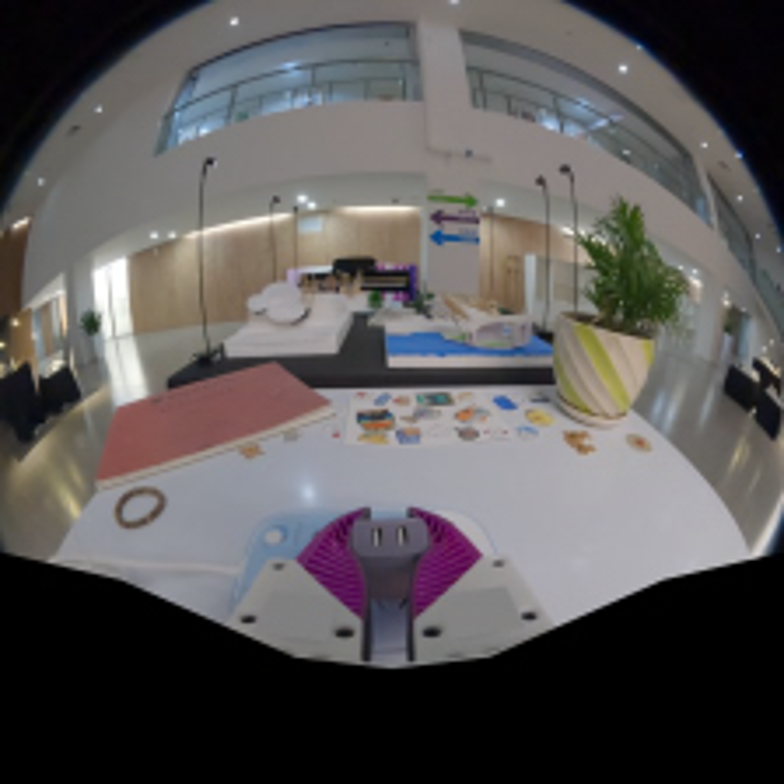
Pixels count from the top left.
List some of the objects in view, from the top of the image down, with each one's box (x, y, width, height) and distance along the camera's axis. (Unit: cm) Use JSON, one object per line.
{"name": "black desk lamp", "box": [192, 158, 32, 206], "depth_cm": 74.3}
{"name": "potted green plant", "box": [553, 196, 137, 231], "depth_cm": 33.8}
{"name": "black chair", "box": [332, 256, 46, 20], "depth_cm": 362.4}
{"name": "white architectural model", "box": [224, 284, 130, 73], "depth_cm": 83.3}
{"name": "potted green plant", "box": [368, 290, 17, 22], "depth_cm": 119.6}
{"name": "red book", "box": [98, 364, 234, 126], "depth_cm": 35.2}
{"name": "sticker sheet", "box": [346, 388, 172, 60], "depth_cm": 43.3}
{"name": "small brown sticker", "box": [564, 430, 31, 25], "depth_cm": 37.0}

